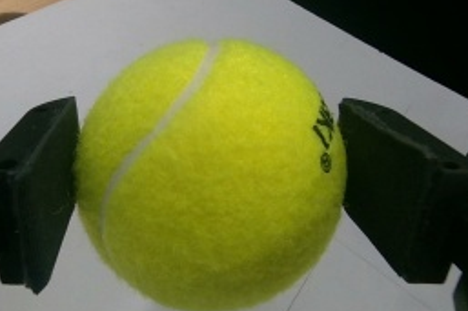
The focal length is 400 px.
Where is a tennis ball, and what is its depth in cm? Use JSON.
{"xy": [210, 160], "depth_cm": 8.3}
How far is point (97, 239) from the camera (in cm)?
9.8
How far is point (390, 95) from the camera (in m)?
0.366
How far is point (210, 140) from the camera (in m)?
0.083
